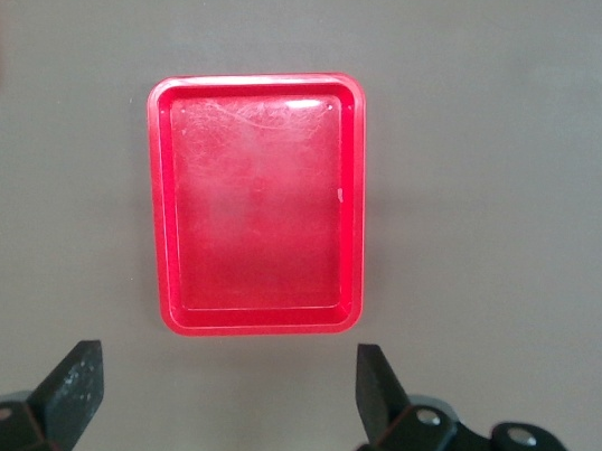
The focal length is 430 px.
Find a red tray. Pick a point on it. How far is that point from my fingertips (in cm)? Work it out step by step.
Where the fingertips would meet: at (233, 353), depth: about 16.4 cm
Red tray: at (257, 154), depth: about 56.3 cm
Ahead = object depth - fingertip depth = 56.3 - 16.4 = 39.9 cm
Right of the fingertips: about 0.5 cm
Down from the fingertips: about -11.2 cm
Distance = sqrt(ahead^2 + right^2 + down^2) = sqrt(39.9^2 + 0.5^2 + (-11.2)^2) = 41.4 cm
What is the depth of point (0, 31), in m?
0.540
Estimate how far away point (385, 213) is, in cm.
57.5
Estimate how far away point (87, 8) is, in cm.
53.6
